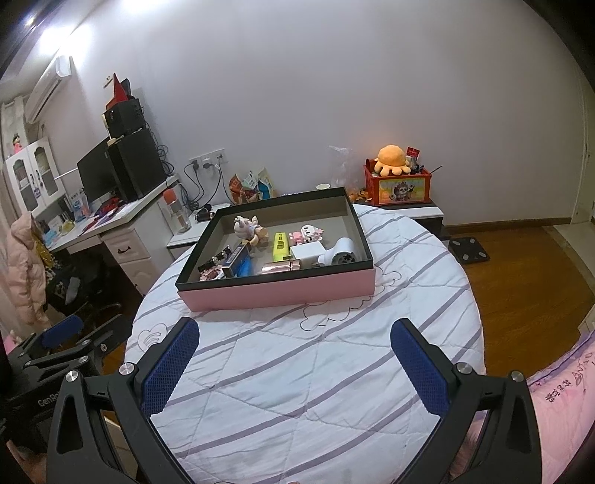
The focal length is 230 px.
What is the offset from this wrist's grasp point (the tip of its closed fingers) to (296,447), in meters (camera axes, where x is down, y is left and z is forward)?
(0.146, -0.002, 0.033)

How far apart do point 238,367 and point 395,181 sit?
106.5 centimetres

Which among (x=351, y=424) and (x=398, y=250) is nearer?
(x=351, y=424)

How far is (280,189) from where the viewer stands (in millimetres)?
1330

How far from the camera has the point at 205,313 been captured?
12.92 inches

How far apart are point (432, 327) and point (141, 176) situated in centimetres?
138.0

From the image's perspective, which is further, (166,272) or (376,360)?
(166,272)

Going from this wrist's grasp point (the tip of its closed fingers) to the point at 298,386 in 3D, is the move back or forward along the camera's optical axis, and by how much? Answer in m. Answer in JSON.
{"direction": "forward", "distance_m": 0.089}

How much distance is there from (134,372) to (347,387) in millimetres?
206

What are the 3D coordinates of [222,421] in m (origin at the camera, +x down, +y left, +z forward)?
(0.180, 0.077, 0.192)

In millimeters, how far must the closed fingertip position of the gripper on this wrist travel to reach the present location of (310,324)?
163

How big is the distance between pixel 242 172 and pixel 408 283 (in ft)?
3.987

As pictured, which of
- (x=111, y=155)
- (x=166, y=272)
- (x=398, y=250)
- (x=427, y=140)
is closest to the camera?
(x=398, y=250)

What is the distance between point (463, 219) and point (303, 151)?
1.231 metres

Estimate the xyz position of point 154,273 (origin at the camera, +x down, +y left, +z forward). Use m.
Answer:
(0.101, 0.762, 1.100)

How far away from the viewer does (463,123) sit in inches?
36.07

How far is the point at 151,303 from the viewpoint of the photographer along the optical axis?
0.366 metres

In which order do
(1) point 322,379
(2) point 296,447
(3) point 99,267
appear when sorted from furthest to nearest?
(3) point 99,267
(1) point 322,379
(2) point 296,447

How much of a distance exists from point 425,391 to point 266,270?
0.848 feet

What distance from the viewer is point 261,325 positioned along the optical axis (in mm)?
296

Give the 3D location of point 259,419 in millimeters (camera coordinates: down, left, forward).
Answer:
(170, 35, 192)

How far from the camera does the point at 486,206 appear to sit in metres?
1.220

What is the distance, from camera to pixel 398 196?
1.052 meters

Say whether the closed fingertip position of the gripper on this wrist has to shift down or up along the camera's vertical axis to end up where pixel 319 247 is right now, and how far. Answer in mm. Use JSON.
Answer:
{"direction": "up", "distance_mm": 50}

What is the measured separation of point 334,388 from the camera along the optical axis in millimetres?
207

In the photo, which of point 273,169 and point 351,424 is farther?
point 273,169

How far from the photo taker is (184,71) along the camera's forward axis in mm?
880
